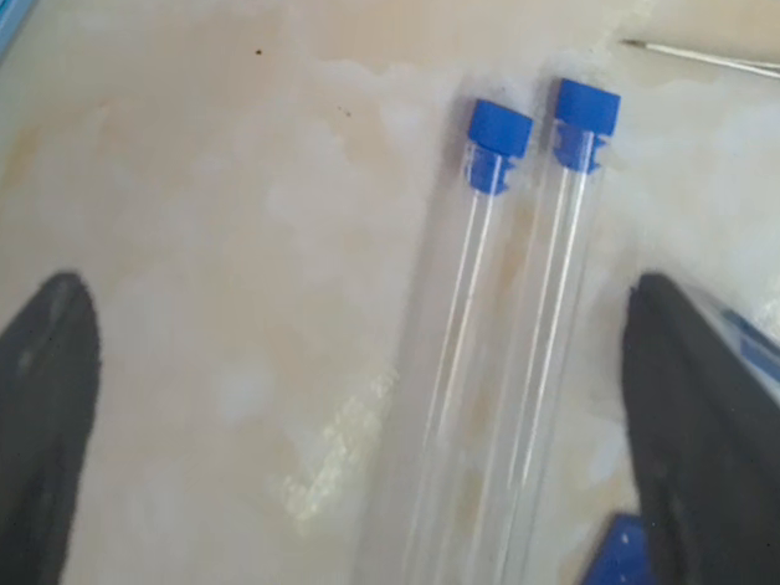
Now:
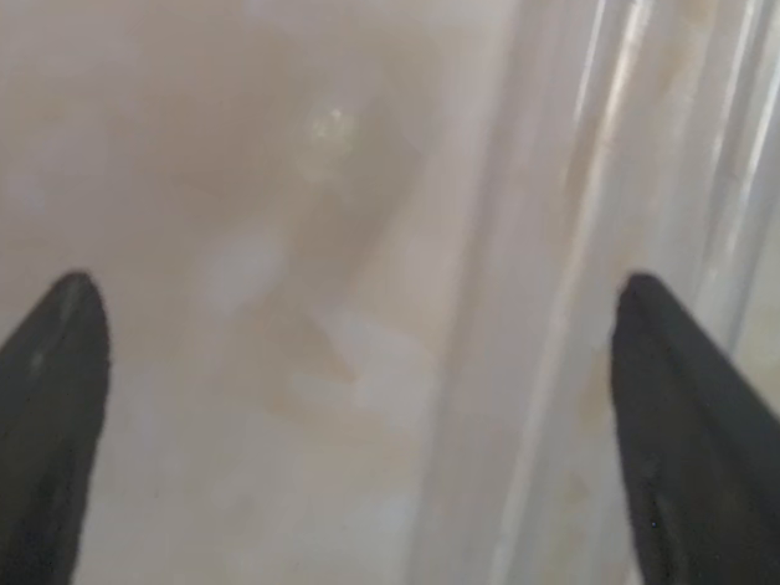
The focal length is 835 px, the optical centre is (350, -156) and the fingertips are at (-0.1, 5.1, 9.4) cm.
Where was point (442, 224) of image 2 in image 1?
[374, 367]
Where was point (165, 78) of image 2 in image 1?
[211, 249]
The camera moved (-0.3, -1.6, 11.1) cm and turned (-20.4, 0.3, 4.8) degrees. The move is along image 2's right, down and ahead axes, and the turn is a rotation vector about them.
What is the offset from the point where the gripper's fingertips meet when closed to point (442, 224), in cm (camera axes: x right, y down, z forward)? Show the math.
Match in image 1: (374, 367)
Lens distortion: small, but non-square pixels can throw off triangulation
Estimated depth ≈ 13.8 cm
Right of the camera ≈ 1.5 cm
Down from the camera ≈ 5.9 cm
From the fingertips = (right, down, depth) − fingertips = (1.5, 5.9, 13.8) − (-0.1, 5.1, 9.4) = (1.6, 0.8, 4.4) cm
Would the fingertips close on that exact spot? no
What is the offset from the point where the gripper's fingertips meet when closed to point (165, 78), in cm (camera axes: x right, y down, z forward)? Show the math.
Match in image 1: (211, 249)
Lens distortion: small, but non-square pixels can throw off triangulation
Estimated depth ≈ 13.8 cm
Right of the camera ≈ -3.0 cm
Down from the camera ≈ 3.6 cm
From the fingertips = (right, down, depth) − fingertips = (-3.0, 3.6, 13.8) − (-0.1, 5.1, 9.4) = (-2.9, -1.5, 4.4) cm
Would the fingertips close on that exact spot? no
